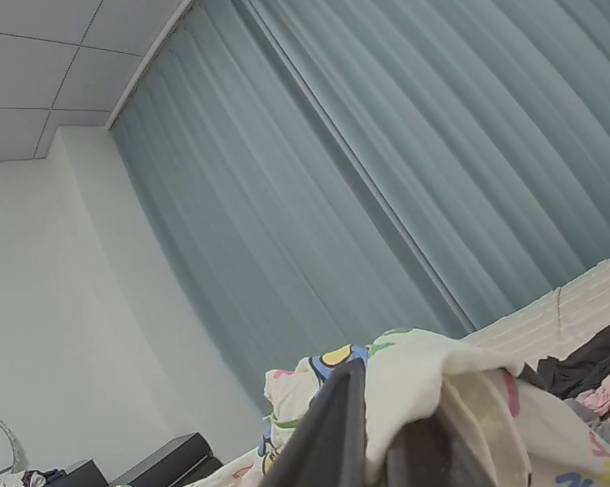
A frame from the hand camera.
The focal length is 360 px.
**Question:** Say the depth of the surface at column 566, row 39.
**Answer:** around 1.07 m

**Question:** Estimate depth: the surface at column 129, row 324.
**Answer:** around 2.38 m

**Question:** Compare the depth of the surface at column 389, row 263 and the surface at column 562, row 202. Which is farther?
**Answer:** the surface at column 389, row 263

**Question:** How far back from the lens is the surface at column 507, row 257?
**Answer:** around 1.44 m

